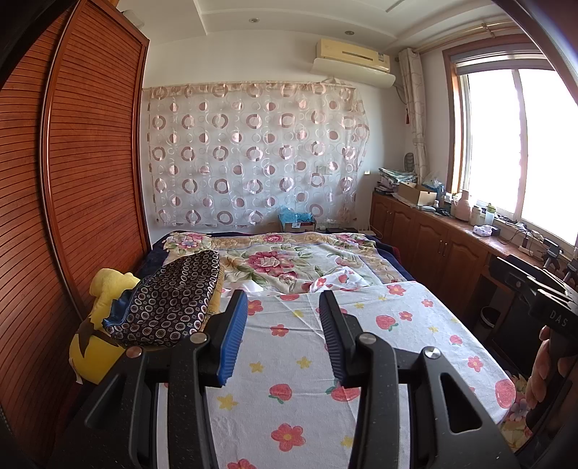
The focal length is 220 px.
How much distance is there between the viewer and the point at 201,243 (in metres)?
1.311

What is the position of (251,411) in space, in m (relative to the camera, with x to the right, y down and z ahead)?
(-0.046, 0.244, 0.250)

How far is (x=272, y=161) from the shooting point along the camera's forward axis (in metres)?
1.945

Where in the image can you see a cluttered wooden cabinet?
[433, 238]

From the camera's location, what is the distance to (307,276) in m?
1.058

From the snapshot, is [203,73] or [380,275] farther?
[203,73]

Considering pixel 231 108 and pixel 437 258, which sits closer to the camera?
pixel 437 258

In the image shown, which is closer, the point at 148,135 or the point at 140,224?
the point at 140,224

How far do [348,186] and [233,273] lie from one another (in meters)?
1.552

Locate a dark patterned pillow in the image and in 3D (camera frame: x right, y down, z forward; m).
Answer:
[169, 296], at (-0.208, 0.099, 0.364)

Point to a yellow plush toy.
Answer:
(97, 324)

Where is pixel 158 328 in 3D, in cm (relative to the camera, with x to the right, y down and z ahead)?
(-19.2, 13.3, 28.7)

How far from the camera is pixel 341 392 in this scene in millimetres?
278

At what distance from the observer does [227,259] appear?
1187 millimetres

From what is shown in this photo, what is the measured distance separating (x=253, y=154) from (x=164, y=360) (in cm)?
202.2

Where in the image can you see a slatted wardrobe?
(72,180)

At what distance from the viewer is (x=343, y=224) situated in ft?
7.401

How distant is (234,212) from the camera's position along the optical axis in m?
2.070

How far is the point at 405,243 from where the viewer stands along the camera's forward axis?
1693mm

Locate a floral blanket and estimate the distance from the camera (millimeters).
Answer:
[289, 259], 1208 millimeters

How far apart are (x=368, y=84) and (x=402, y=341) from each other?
7.717 feet
